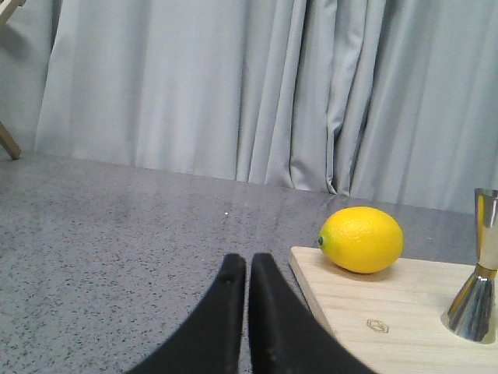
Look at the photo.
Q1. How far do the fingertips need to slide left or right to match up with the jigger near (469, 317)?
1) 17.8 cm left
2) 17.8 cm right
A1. 2

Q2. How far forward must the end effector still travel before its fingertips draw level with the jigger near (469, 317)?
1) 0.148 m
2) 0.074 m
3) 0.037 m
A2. 1

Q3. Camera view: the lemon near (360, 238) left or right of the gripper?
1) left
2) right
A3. 2

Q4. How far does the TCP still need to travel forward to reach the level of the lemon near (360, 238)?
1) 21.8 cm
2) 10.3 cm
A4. 1

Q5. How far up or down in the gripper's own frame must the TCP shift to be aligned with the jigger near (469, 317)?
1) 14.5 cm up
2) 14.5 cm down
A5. 2

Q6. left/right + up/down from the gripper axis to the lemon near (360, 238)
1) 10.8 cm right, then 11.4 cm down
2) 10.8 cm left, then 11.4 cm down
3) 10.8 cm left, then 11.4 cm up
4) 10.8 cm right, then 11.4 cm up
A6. 1

